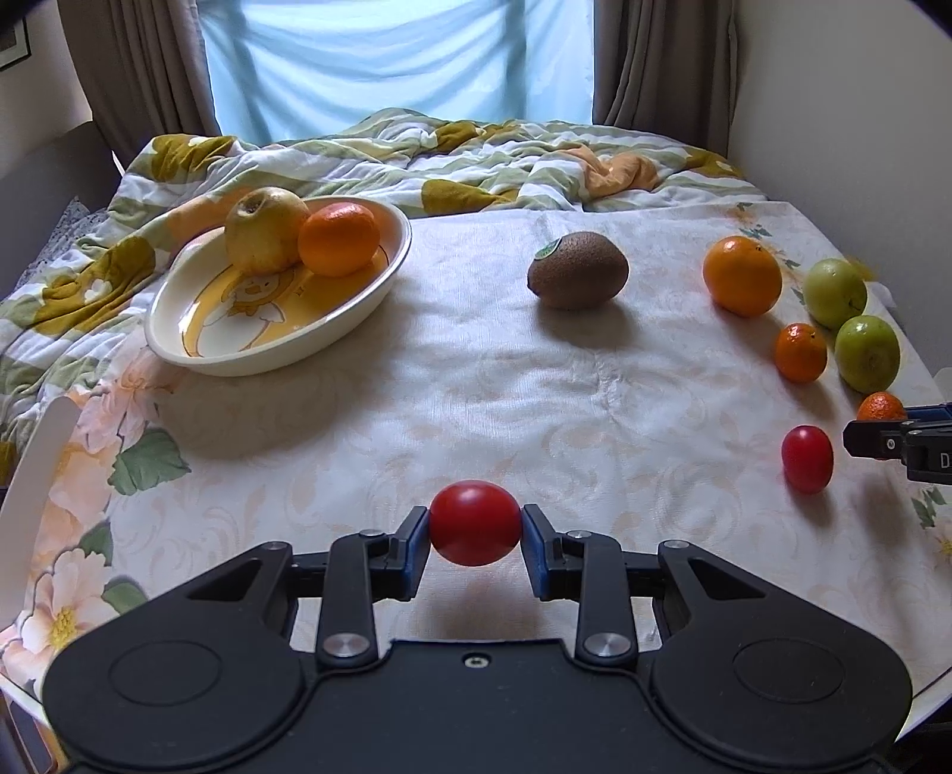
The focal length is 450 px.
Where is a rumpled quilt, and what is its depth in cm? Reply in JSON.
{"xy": [476, 155], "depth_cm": 89.6}
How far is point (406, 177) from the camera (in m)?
0.729
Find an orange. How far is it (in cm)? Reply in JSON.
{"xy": [338, 239], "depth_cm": 25.9}
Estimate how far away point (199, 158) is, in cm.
74.8
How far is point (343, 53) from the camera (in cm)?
102.7
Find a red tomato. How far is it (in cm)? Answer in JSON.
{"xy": [475, 531], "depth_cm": 13.5}
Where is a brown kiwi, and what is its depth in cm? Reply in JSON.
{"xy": [578, 271], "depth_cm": 24.0}
